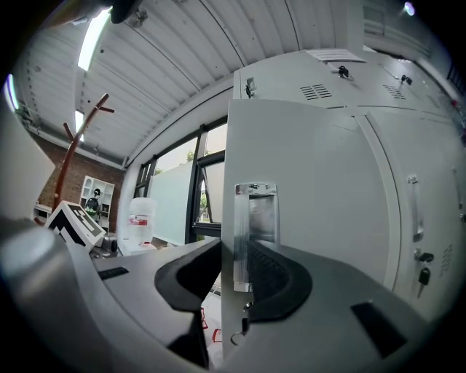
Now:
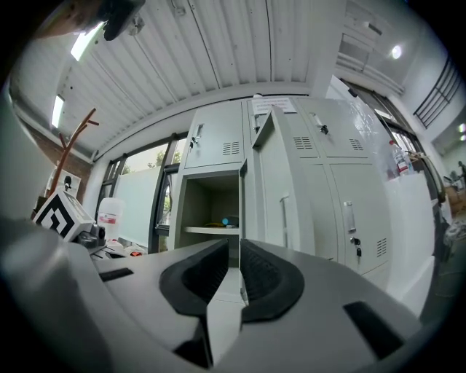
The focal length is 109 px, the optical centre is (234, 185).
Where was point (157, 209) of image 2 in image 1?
[193, 206]
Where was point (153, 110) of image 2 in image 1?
[176, 105]
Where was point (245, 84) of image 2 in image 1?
[273, 58]
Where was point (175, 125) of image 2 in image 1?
[202, 116]
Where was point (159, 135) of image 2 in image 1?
[187, 130]
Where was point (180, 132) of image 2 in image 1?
[209, 122]
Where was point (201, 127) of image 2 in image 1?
[250, 81]
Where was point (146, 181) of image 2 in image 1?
[179, 177]
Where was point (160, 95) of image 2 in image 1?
[181, 87]
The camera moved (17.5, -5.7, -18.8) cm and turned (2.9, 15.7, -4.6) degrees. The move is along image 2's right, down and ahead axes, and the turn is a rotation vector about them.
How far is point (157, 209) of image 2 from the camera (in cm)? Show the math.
In image 1: (193, 206)
Lens distortion: too large to triangulate
Estimated depth ≈ 123.1 cm
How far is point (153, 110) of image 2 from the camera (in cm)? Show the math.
In image 1: (176, 105)
Lens distortion: too large to triangulate
Estimated depth ≈ 143.2 cm
